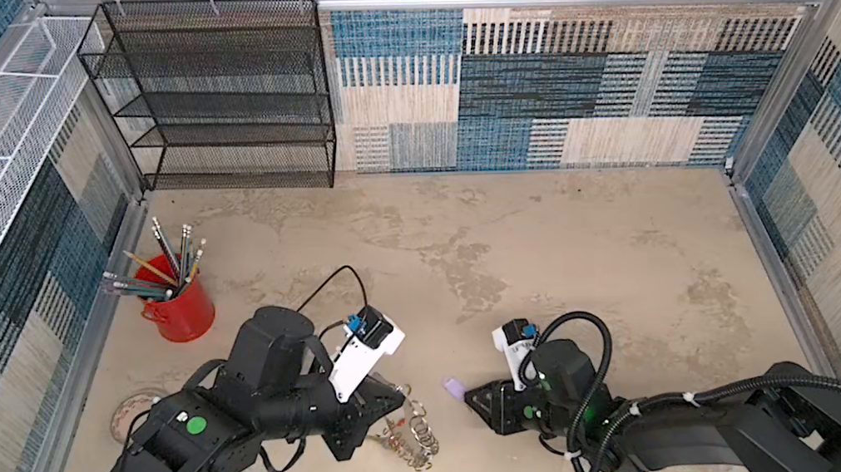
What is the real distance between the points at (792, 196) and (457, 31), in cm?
65.2
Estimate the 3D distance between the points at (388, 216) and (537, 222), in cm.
27.7
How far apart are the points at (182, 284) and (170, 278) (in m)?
0.030
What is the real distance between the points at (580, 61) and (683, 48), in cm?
17.1
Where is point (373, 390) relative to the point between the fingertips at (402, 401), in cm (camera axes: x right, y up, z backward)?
-2.8, 2.8, 6.1
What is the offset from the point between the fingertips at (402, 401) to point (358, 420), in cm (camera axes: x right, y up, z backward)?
-4.0, 0.9, 10.3
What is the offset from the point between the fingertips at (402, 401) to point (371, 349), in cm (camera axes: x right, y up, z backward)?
-2.9, 7.5, 9.0
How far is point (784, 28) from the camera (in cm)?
103.5
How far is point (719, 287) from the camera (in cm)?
106.3
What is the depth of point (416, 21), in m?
1.021
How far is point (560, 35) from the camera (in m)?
1.046
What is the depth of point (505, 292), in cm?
106.2
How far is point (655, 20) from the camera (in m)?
1.025
